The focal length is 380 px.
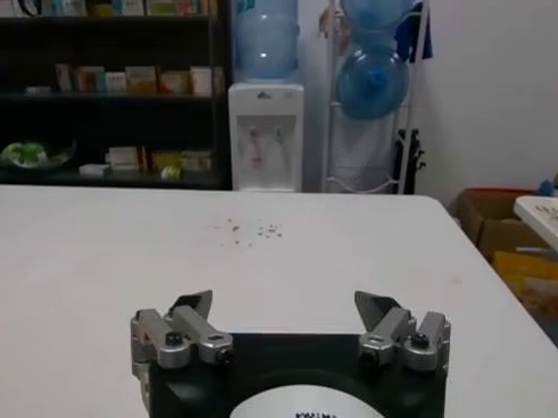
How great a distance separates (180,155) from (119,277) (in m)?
1.46

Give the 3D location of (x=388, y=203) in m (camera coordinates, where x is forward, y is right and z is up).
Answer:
(0.648, 0.185, 0.009)

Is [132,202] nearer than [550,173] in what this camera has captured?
Yes

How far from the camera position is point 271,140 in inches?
60.44

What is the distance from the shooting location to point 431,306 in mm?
400

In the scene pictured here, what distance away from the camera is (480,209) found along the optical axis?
1.91 meters

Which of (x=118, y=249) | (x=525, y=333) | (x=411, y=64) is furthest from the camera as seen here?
(x=411, y=64)

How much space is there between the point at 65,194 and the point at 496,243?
5.428 ft

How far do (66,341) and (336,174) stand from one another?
5.544 ft

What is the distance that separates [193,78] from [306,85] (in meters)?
0.53

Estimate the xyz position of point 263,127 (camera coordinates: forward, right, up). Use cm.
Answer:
(150.9, -6.5, 32.4)

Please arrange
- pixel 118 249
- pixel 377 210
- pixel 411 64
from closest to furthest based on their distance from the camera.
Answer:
pixel 118 249
pixel 377 210
pixel 411 64

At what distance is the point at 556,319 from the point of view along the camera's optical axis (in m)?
1.55

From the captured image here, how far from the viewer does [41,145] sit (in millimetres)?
1790

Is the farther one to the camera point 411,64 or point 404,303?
point 411,64

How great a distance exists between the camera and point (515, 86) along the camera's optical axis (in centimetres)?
174.6

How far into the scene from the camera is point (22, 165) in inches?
68.38

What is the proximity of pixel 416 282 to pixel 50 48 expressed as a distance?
6.680 ft

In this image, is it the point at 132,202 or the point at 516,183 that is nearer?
the point at 132,202

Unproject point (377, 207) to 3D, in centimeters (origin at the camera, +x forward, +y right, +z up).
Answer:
(63.4, 16.4, 0.3)

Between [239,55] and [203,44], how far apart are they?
0.32 m

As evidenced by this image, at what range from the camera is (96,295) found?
0.42m

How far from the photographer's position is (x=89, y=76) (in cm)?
175.6
